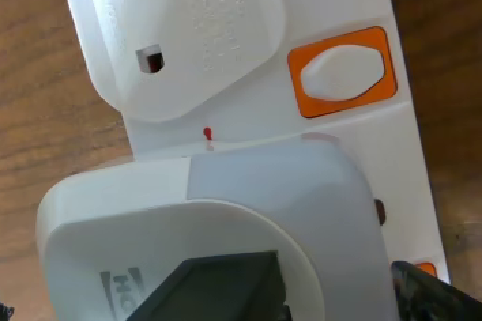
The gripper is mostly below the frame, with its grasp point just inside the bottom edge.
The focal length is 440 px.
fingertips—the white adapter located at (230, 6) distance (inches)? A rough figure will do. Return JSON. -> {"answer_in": 3}
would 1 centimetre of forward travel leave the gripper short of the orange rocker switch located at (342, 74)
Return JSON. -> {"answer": true}
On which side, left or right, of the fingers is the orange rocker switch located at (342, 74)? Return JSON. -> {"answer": "right"}
